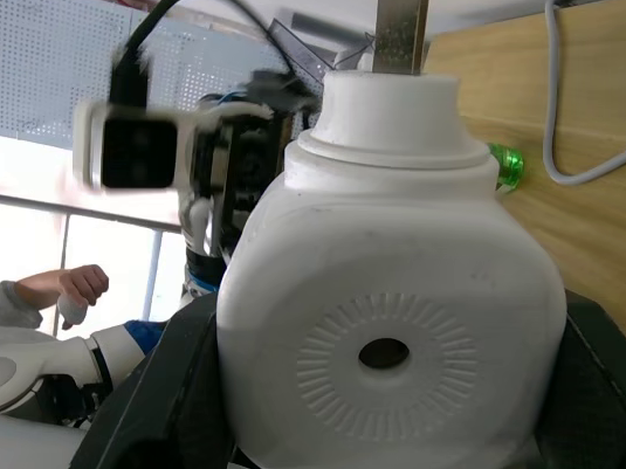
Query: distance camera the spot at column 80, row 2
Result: Around 1127 millimeters.
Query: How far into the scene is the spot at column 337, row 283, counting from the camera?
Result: Depth: 68 millimeters.
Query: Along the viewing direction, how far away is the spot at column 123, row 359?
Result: I'd estimate 359 millimeters.
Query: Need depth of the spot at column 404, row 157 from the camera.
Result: 68 millimeters or so.
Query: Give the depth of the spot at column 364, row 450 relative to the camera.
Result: About 81 millimeters from the camera.
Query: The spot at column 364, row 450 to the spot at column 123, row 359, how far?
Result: My estimate is 325 millimeters.
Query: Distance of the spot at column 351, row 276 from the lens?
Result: It's 67 millimeters away.
